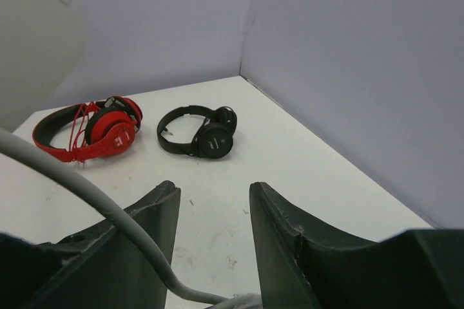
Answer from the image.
If I wanted my jaws lined up with the red-and-black headset at (112, 127), how far would I slide sideways?
I'd say 18.9cm left.

Would you say the small headset at (211, 144) is left or right of the gripper?
left

How far ahead of the fingertips, in the direction they point, is the small headset at (211, 144)?
Estimated 27.9cm.

Estimate the camera's range to the red-and-black headset at (112, 127).
50.1cm, roughly.

